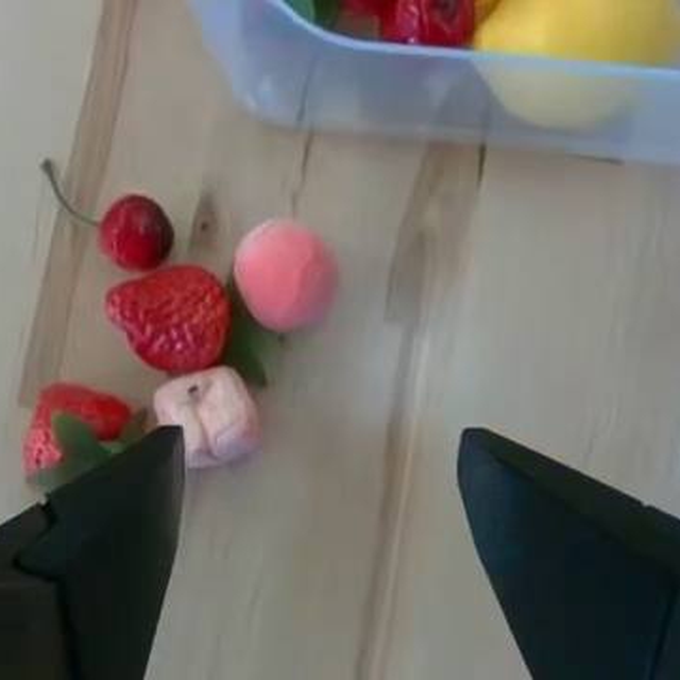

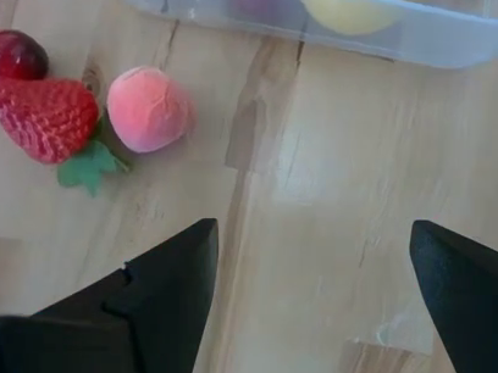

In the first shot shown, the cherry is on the left.
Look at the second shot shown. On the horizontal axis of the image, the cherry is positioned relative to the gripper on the left.
